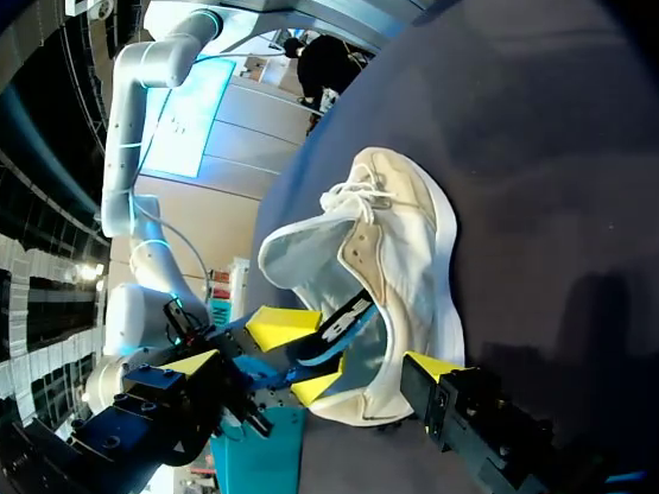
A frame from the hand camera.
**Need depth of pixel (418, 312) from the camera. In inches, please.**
approx. 6.4 inches

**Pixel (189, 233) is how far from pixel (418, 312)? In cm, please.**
approx. 223.5 centimetres

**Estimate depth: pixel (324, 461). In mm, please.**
approx. 282 millimetres

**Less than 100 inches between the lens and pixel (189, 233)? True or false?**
true

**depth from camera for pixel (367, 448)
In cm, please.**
approx. 22.7 centimetres

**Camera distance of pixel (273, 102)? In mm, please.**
approx. 2548 millimetres

